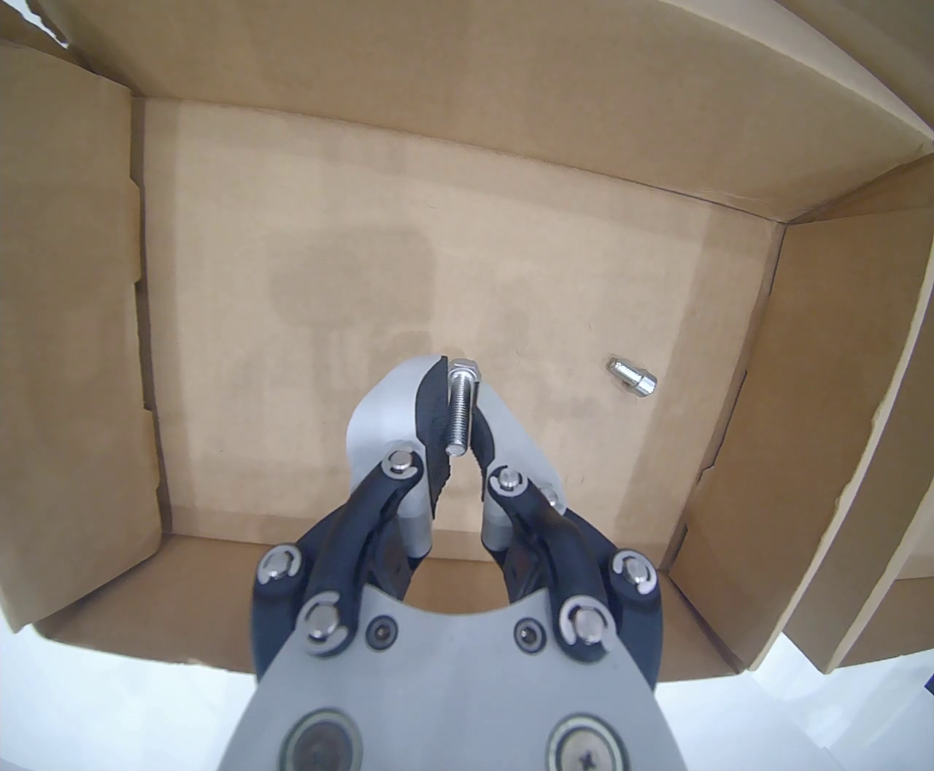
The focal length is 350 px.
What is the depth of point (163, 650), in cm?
12.9
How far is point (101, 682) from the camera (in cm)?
20.8
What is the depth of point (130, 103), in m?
0.120
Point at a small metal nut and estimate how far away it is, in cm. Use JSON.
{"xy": [632, 377], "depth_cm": 16.7}
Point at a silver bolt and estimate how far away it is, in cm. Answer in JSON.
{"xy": [460, 423], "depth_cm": 12.3}
